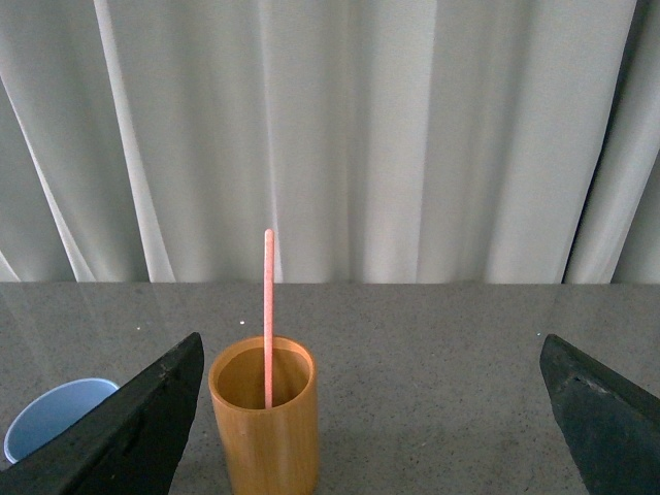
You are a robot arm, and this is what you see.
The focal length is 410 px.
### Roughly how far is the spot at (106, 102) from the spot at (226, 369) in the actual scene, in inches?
16.9

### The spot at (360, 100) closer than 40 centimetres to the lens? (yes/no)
No

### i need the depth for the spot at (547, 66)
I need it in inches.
19.0

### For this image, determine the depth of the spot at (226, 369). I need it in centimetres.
32.4

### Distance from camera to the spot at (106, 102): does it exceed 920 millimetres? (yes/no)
No

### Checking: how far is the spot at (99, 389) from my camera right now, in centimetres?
33.6

